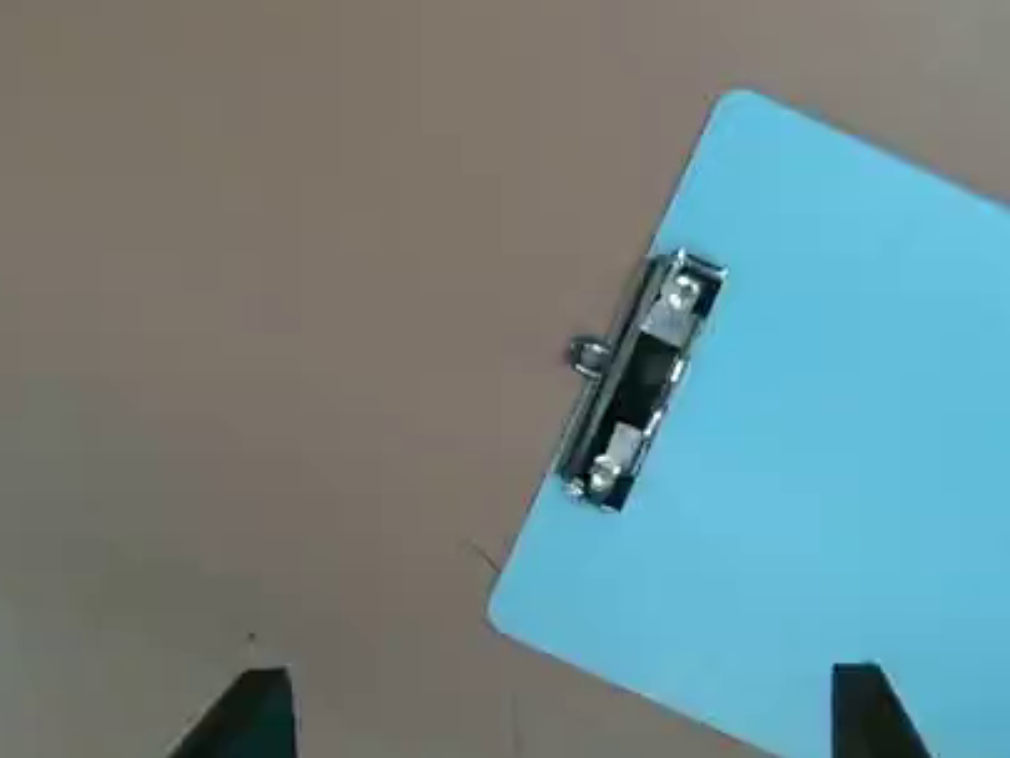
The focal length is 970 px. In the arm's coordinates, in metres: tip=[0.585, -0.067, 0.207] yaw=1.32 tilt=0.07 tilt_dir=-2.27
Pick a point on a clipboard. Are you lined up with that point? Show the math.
Clipboard: pixel (996, 460)
Where the gripper would land: (637, 442)
Gap right in the picture ~ 0.130 m
Gap up in the picture ~ -0.007 m
Picture right, in the arm's axes = (cos(yaw), sin(yaw)) = (cos(1.32), sin(1.32)) = (0.248, 0.969)
Picture up, in the arm's axes = (-sin(yaw), cos(yaw)) = (-0.969, 0.248)
Move = gap right * picture right + gap up * picture up = 0.130 * (0.248, 0.969) + (-0.007) * (-0.969, 0.248) = (0.039, 0.124) m
Goal = tip + move = (0.585, -0.067) + (0.039, 0.124) = (0.624, 0.057) m
Length of the move = sqrt(0.039**2 + 0.124**2) = 0.130 m
Lined up (within 0.02 m)? 0.130 >= 0.02, so no
